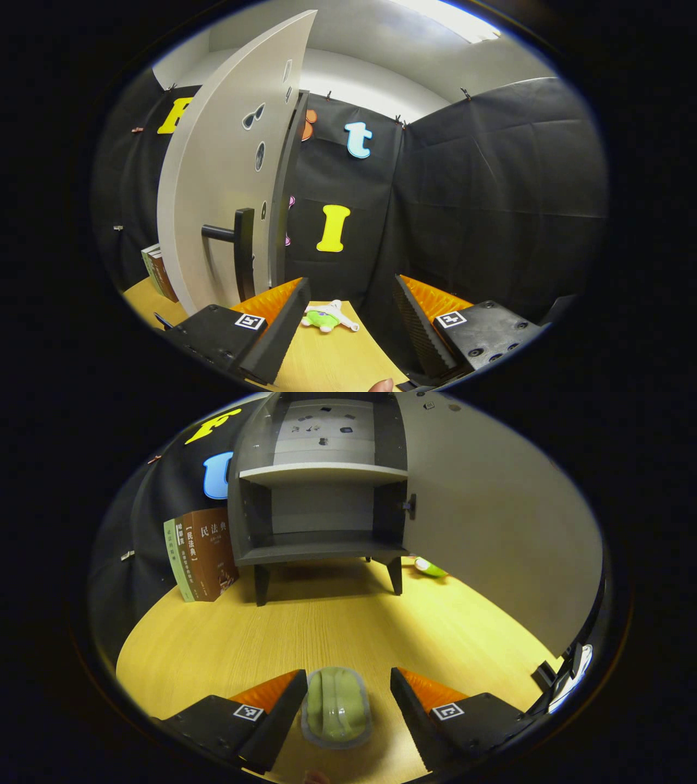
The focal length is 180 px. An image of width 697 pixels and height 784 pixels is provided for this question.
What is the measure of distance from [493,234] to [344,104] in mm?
1225

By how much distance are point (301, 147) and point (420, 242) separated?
886mm

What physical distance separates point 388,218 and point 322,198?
1.540 ft

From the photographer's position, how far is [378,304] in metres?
0.994

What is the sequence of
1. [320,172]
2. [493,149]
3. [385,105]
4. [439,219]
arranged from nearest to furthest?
[493,149] < [439,219] < [320,172] < [385,105]

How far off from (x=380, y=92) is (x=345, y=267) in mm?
1697

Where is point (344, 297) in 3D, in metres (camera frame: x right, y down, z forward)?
(-0.036, 0.787, 1.073)

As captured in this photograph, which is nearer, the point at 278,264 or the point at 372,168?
the point at 278,264

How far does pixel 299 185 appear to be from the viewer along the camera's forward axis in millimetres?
939

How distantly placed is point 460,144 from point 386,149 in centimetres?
57.8

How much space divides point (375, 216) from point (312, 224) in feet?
1.385

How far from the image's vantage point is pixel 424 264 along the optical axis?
78.3 centimetres

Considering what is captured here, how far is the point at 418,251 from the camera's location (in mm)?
855

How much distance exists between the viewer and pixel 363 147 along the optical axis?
1118 mm

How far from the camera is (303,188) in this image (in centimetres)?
95.3

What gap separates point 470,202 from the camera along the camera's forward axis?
24.47 inches

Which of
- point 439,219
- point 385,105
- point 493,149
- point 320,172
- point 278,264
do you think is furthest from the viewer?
point 385,105

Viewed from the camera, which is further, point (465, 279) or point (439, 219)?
point (439, 219)

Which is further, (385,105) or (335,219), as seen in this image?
(385,105)

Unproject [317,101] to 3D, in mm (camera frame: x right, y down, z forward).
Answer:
(-214, -731, 961)

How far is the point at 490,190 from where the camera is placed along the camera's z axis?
0.535 meters

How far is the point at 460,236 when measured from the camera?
0.637 m

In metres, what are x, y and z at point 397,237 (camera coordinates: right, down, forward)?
(0.303, 0.270, 1.046)
